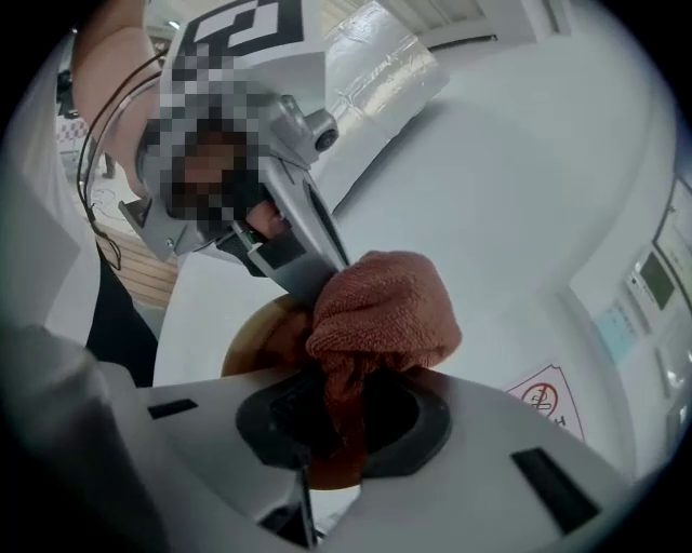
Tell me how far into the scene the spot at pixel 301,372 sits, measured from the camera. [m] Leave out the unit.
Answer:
0.08
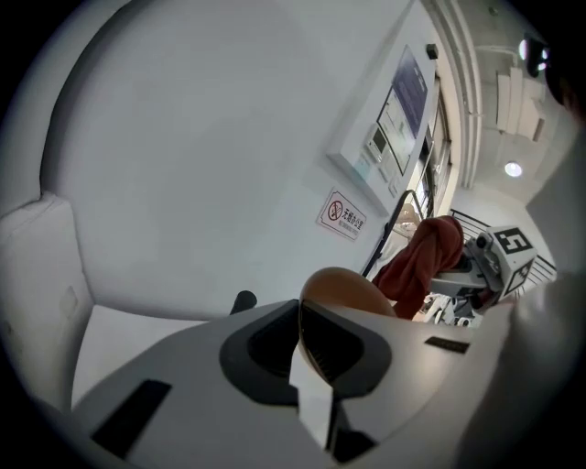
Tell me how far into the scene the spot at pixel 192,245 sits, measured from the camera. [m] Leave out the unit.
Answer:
0.26
